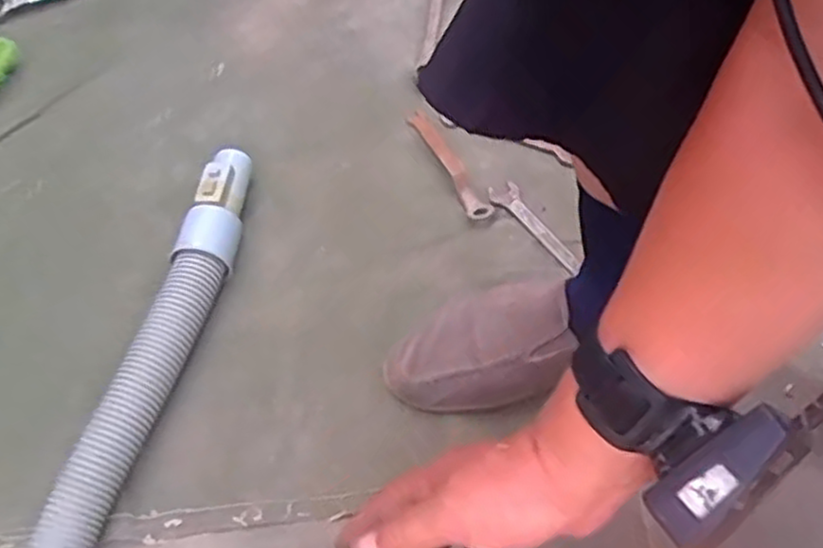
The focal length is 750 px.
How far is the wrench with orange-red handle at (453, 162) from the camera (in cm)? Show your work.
Opposite edges: (412, 114), (486, 220)
Actual span across the view ≈ 12.5 cm
Span in the image = sqrt((486 - 412)^2 + (220 - 114)^2) = 129 px
Depth = focal length * actual span / span in the image = 750 * 12.5 / 129 = 72.7 cm
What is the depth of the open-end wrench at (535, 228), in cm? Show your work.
Opposite edges: (489, 188), (578, 269)
Actual span across the view ≈ 11.0 cm
Span in the image = sqrt((578 - 489)^2 + (269 - 188)^2) = 120 px
Depth = focal length * actual span / span in the image = 750 * 11.0 / 120 = 68.8 cm
